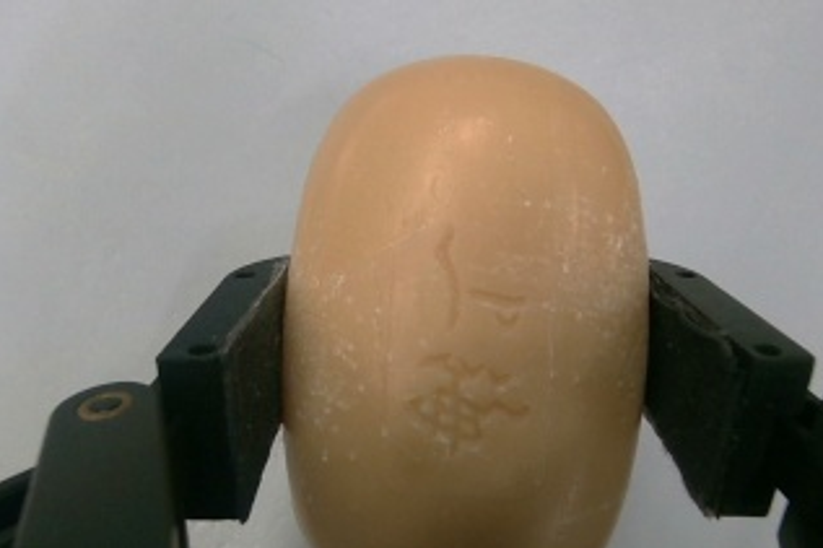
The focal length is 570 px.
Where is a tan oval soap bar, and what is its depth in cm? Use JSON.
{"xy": [466, 294], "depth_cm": 7.9}
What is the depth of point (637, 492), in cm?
14.6
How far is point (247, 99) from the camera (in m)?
0.16
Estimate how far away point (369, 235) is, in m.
0.08
